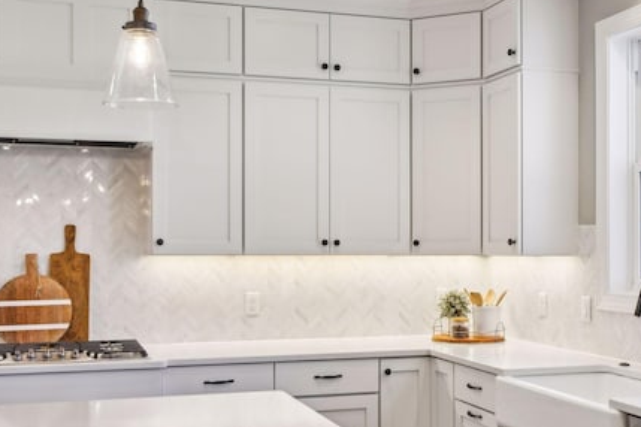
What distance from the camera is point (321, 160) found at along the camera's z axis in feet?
14.3

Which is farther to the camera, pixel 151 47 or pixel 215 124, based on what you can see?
pixel 215 124

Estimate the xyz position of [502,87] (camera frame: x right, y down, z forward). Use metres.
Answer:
(0.86, -0.60, 4.12)

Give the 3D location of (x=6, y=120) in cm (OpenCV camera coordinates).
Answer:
(-135, -40, 383)

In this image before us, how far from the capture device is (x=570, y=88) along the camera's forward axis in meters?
4.05

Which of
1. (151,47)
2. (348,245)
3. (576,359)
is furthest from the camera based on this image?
(348,245)

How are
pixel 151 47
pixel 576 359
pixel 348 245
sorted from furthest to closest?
pixel 348 245 > pixel 576 359 > pixel 151 47

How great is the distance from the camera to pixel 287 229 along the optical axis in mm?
4271

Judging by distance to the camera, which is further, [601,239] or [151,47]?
[601,239]

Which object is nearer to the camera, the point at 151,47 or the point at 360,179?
the point at 151,47

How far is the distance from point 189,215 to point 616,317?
2.00m

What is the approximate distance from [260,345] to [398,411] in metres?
0.75

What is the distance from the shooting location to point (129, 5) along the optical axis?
402 centimetres

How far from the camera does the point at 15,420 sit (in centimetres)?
240

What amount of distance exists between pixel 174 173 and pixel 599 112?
1967 millimetres

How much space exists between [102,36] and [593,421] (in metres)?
2.66

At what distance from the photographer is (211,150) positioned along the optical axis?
4.18m

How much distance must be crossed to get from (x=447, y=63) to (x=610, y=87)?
89 cm

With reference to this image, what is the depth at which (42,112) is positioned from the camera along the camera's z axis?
387cm

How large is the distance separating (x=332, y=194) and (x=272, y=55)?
738 millimetres

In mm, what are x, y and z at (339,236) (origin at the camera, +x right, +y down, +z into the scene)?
(98, 117, 4354)

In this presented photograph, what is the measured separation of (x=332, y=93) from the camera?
4382mm

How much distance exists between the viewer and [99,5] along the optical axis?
157 inches
